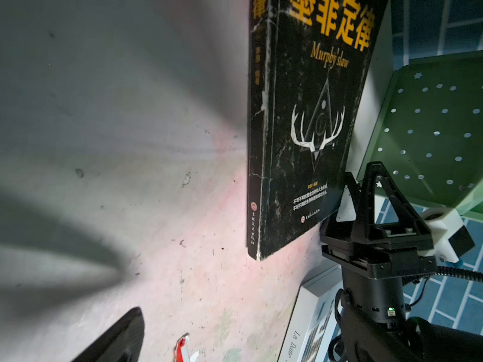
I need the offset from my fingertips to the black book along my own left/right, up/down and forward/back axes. Right 4.4 cm, up 11.2 cm and forward 8.4 cm.
